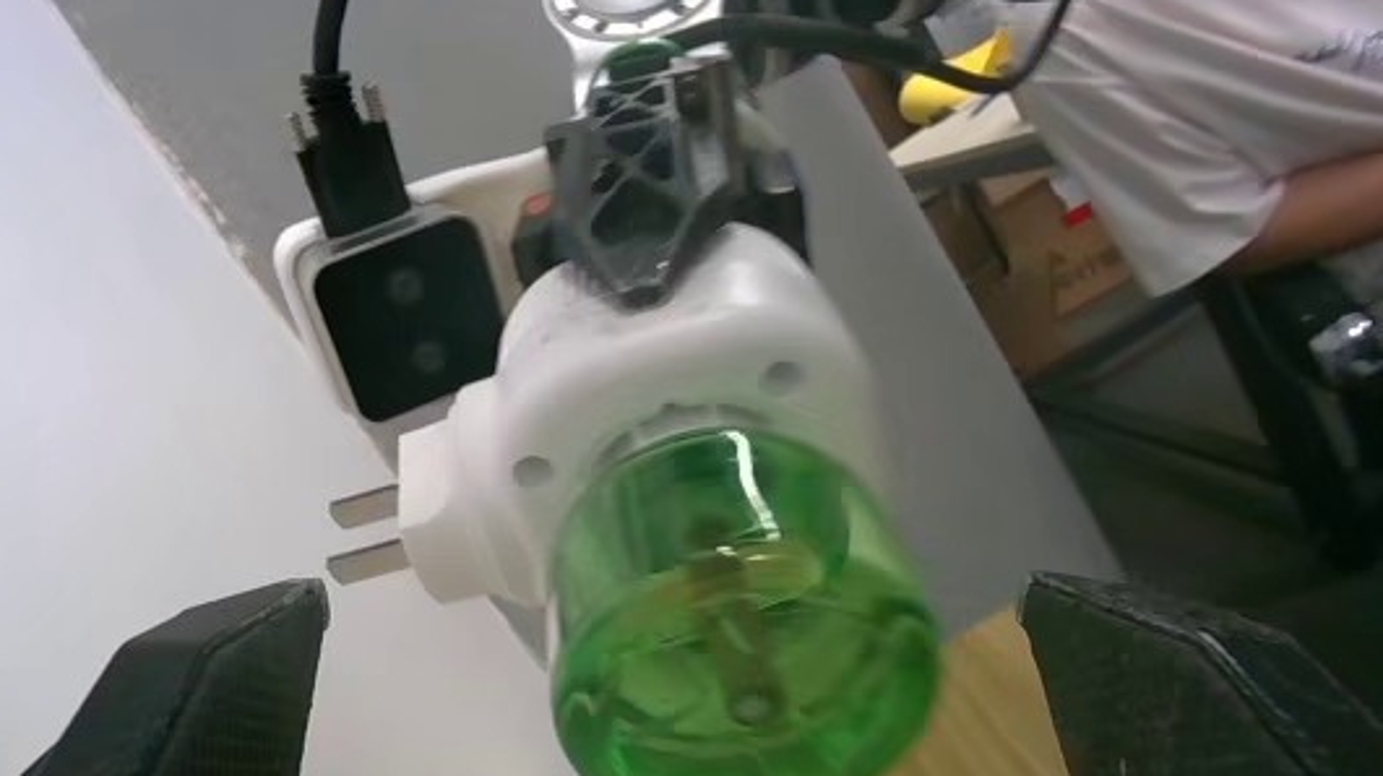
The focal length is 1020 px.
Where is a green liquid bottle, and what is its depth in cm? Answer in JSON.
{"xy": [743, 670], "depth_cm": 10.9}
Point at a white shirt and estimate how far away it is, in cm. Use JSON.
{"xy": [1243, 61], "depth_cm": 82.2}
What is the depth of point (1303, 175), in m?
0.865
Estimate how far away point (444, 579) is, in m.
0.147
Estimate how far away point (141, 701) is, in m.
0.072
